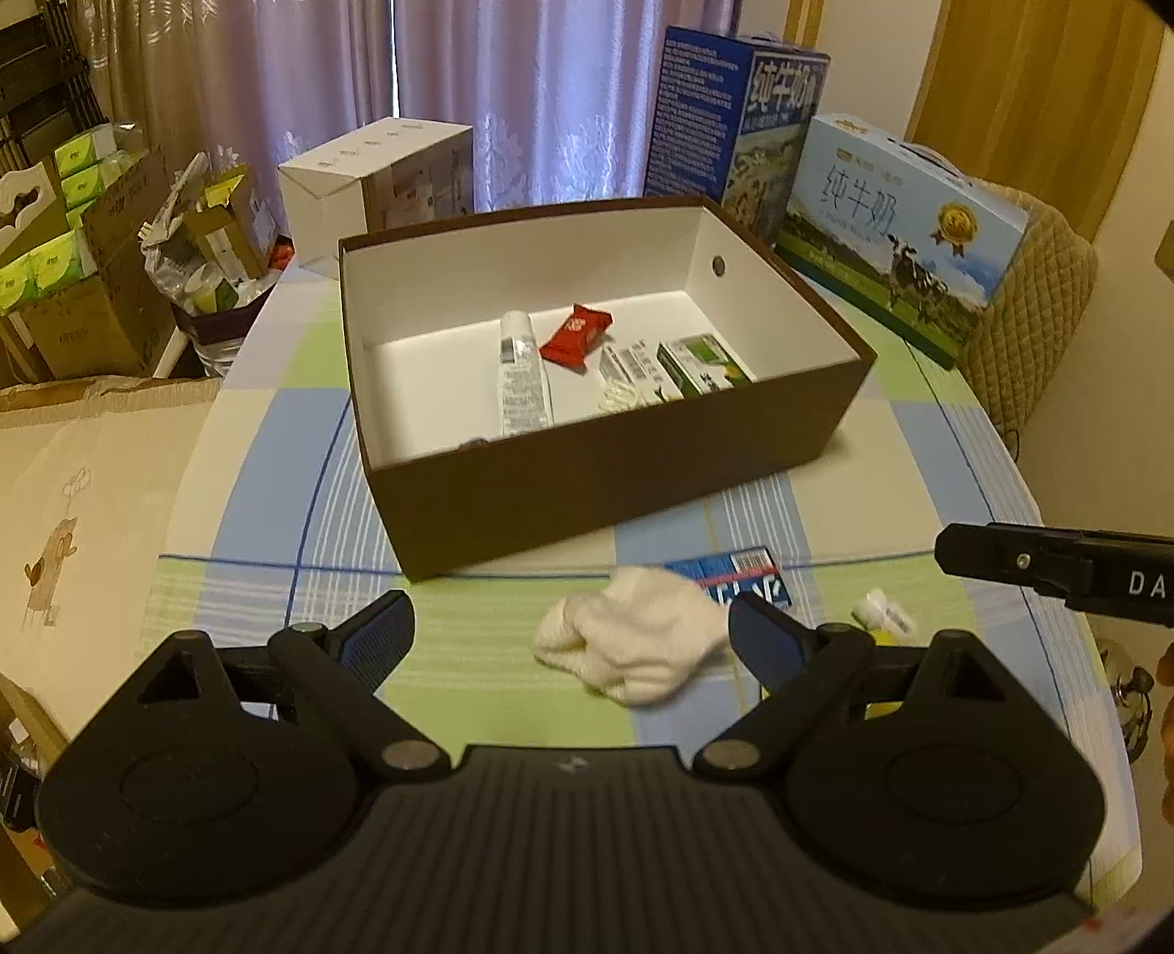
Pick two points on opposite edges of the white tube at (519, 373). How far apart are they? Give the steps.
Actual span ≈ 3.7 cm
Opposite edges: (499, 374), (544, 372)
Span in pixels = √((544 − 499)² + (374 − 372)²) = 45 px
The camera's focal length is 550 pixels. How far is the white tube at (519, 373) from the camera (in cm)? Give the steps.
Depth = focal length × actual span ÷ span in pixels = 550 × 3.7 ÷ 45 = 45.2 cm
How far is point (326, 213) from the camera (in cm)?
47.2
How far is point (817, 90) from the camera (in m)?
0.48
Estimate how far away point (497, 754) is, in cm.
6.0
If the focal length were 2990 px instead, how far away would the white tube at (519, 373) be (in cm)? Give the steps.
Depth = focal length × actual span ÷ span in pixels = 2990 × 3.7 ÷ 45 = 245.8 cm
